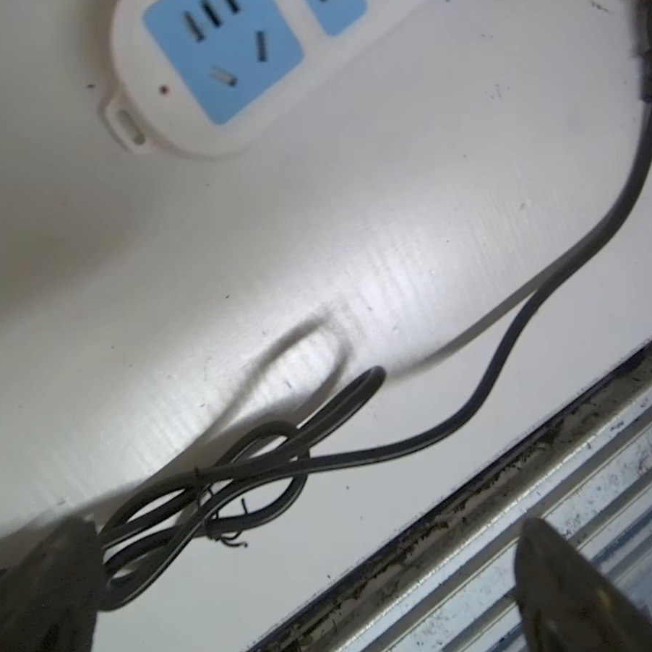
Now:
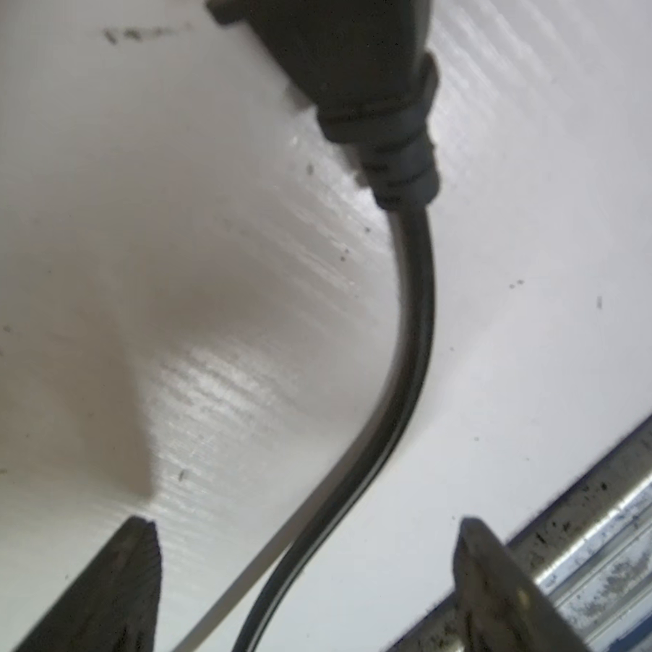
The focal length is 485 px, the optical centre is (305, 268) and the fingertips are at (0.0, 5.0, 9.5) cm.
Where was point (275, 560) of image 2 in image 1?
[526, 298]
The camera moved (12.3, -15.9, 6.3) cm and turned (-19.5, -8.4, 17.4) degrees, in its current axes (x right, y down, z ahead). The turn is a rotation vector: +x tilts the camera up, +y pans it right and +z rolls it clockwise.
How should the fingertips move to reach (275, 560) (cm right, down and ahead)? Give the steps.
Same point in image 1: (526, 298)
Lens distortion: small
Corrected for the turn = (526, 298) rotated by (19.5, 8.4, -17.4) degrees = (608, 35)
Disparity in y = 35 - 560 = -525 px
Pixels from centre = 35 - 268 = -233 px
Depth = (focal length * move down - pixels from centre * move ahead) / disparity = (485 * (-15.9) - (-233) * 6.3) / (-525) = (-7711.5 - (-1467.9)) / (-525) = -6243.6 / (-525) = 11.9 cm
Right of the camera ≈ -0.7 cm
Down from the camera ≈ 6.7 cm
From the fingertips = (right, down, depth) - fingertips = (-0.7, 6.7, 11.9) - (0.0, 5.0, 9.5) = (-0.7, 1.7, 2.4) cm
Between the fingers? no
